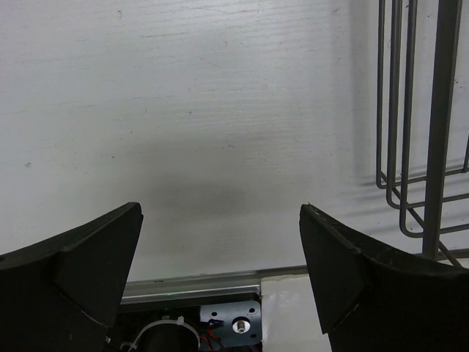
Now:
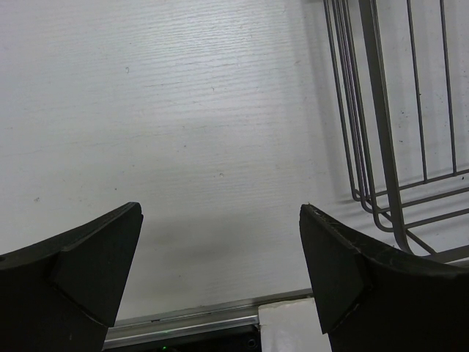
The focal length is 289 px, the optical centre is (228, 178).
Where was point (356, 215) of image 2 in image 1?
[376, 198]
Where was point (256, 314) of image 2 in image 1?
[259, 284]
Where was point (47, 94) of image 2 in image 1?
[24, 42]
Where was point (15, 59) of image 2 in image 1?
out of view
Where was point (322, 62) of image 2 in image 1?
[366, 12]
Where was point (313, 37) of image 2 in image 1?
out of view
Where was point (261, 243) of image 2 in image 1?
[270, 218]
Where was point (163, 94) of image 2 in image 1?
[164, 47]
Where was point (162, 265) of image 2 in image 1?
[164, 235]
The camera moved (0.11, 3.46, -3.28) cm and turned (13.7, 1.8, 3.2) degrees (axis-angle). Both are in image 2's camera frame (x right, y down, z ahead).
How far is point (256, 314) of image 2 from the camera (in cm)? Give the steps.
Same point in image 1: (259, 284)
Lens distortion: small
Without the rotation = (259, 284) rotated by (-13.7, -1.8, -3.2) degrees = (262, 369)
Parallax in y = 369 - 314 = 55 px
Pixels from centre = 369 - 178 = 191 px
Depth = (focal length * move down - pixels from centre * move ahead) / parallax = (289 * 3.46 - 191 * (-3.28)) / 55 = (999.94 - (-626.48)) / 55 = 1626.42 / 55 = 29.6 cm
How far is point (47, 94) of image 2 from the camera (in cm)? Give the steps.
Same point in image 1: (24, 42)
Lens distortion: small
Without the rotation = (24, 42) rotated by (-13.7, -1.8, -3.2) degrees = (21, 128)
Parallax in y = 128 - 94 = 34 px
Pixels from centre = 128 - 178 = -50 px
Depth = (focal length * move down - pixels from centre * move ahead) / parallax = (289 * 3.46 - (-50) * (-3.28)) / 34 = (999.94 - 164) / 34 = 835.94 / 34 = 24.6 cm
